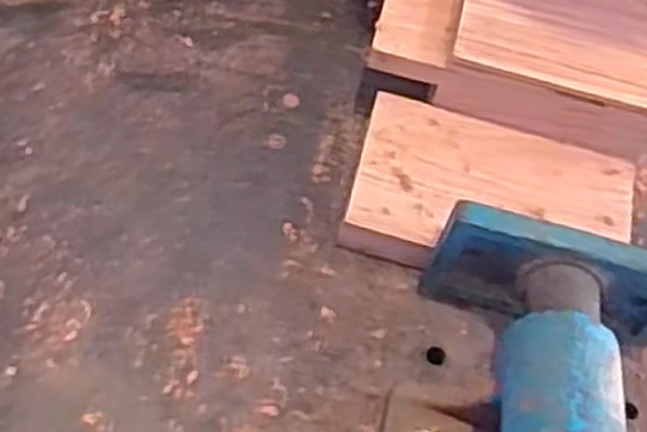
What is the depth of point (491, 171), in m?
0.513
